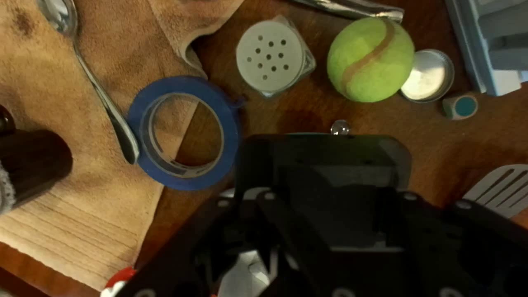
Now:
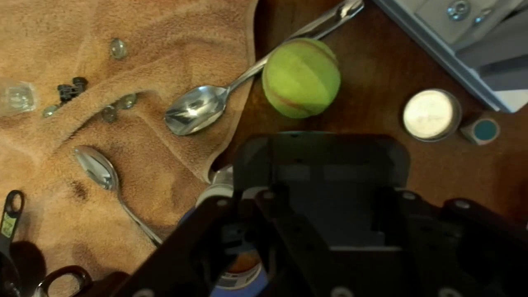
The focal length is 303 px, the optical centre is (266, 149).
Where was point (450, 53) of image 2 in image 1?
[474, 16]
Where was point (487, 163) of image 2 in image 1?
[449, 139]
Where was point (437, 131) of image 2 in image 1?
[423, 95]
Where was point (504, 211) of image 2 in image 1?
[442, 185]
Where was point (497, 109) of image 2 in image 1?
[484, 89]
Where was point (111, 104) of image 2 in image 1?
out of view
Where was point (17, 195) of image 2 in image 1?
out of view
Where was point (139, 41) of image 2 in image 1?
out of view
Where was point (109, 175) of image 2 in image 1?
[67, 11]
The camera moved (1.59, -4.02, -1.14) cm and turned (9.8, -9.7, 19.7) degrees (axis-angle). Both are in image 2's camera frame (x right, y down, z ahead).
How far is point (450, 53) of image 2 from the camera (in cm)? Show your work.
In image 1: (474, 16)
Lens distortion: small
With the camera's turn undone = (474, 16) rotated by (-9.8, 9.7, -19.7) degrees = (483, -11)
Parallax in y = -11 − 53 = -64 px
Pixels from centre = -11 − 149 = -160 px
Depth = (focal length × move down − pixels from centre × move ahead) / parallax = (303 × (-4.02) − (-160) × (-1.14)) / (-64) = (-1218.06 − 182.4) / (-64) = -1400.46 / (-64) = 21.9 cm
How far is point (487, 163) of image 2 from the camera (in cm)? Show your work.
In image 1: (449, 139)
Lens distortion: small
With the camera's turn undone = (449, 139) rotated by (-9.8, 9.7, -19.7) degrees = (517, 114)
Parallax in y = 114 − 163 = -49 px
Pixels from centre = 114 − 149 = -35 px
Depth = (focal length × move down − pixels from centre × move ahead) / parallax = (303 × (-4.02) − (-35) × (-1.14)) / (-49) = (-1218.06 − 39.9) / (-49) = -1257.96 / (-49) = 25.7 cm
